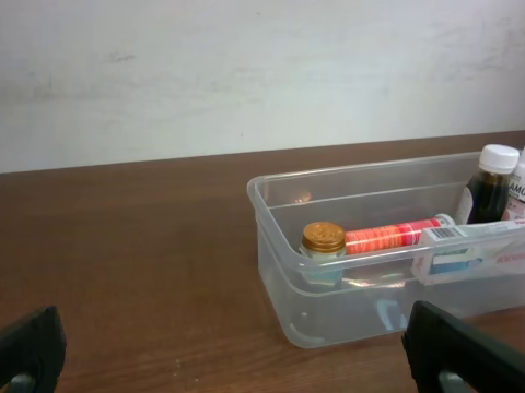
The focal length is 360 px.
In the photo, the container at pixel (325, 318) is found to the right of the gripper.
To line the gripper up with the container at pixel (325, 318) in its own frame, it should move 2.5 inches to the right and 4.8 inches down.
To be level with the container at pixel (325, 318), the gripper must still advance 4.9 inches.
